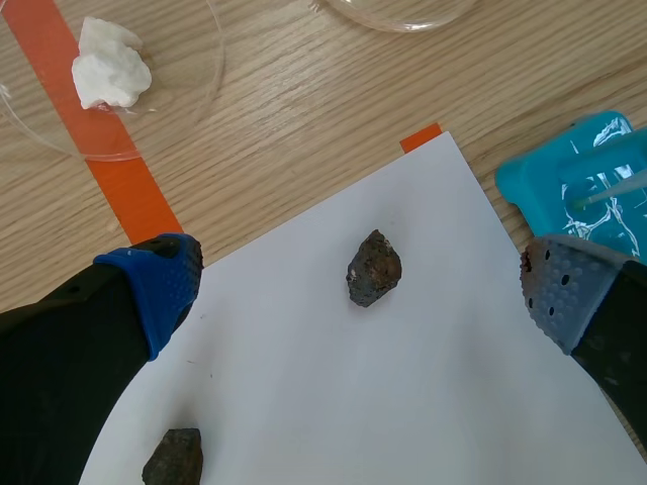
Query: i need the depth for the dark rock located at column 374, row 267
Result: Around 5.7 inches
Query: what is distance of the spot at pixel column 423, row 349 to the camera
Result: Around 6.5 inches
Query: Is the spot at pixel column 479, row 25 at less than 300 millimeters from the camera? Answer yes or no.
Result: Yes
